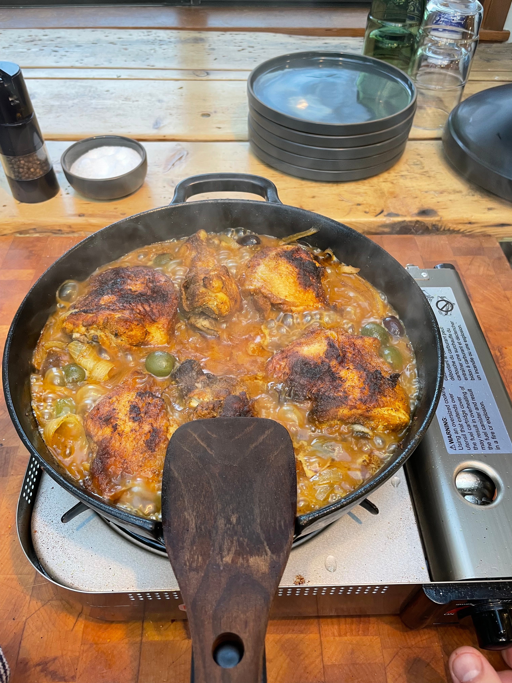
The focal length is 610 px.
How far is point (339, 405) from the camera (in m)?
0.467
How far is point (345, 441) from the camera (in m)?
0.473
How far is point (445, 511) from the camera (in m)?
0.466
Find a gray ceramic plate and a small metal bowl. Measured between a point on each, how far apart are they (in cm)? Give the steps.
Gray ceramic plate: at (330, 93), depth ≈ 73.9 cm
Small metal bowl: at (104, 183), depth ≈ 69.4 cm
Offset in the image plane ≈ 28.9 cm
Depth offset = 73.9 − 69.4 = 4.5 cm
Straight-line distance = √(offset in the image plane² + depth offset²) = √(28.9² + 4.5²) = 29.2 cm
